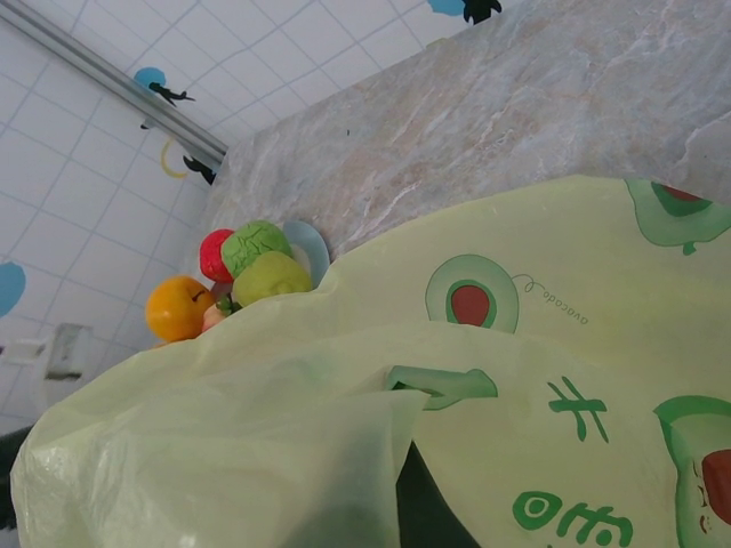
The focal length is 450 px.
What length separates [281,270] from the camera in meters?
0.408

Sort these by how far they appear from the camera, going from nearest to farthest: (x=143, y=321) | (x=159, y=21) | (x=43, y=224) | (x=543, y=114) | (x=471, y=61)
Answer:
(x=543, y=114), (x=471, y=61), (x=159, y=21), (x=43, y=224), (x=143, y=321)

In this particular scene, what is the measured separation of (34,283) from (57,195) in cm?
13.8

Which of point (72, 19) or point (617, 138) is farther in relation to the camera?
point (72, 19)

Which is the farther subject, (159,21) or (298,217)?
(159,21)

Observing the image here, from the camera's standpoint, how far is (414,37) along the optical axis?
529 millimetres

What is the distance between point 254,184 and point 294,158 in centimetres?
9.1

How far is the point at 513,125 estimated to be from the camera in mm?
367

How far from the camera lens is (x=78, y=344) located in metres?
0.359

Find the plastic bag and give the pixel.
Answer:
[344,378]

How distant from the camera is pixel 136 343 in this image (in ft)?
2.468

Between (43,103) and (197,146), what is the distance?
23.4 cm

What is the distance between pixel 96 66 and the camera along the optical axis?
70.6 centimetres

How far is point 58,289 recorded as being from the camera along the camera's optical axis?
0.677 meters

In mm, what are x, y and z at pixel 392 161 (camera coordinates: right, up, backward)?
(23, 116, -460)

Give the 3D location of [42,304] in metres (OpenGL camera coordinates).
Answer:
(-0.490, -0.044, -0.662)

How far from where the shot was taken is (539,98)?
1.182 feet

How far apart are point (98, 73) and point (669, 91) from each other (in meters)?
0.784
